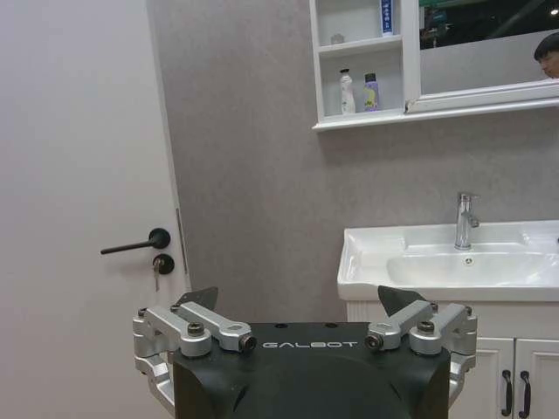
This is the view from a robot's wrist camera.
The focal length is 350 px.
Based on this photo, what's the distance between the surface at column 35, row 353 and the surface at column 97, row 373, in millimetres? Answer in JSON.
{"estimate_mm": 170}
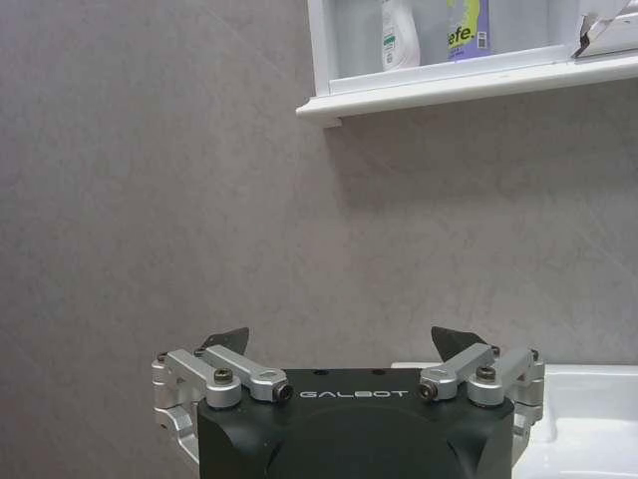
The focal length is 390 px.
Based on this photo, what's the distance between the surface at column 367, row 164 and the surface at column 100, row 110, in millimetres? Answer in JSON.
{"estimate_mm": 469}
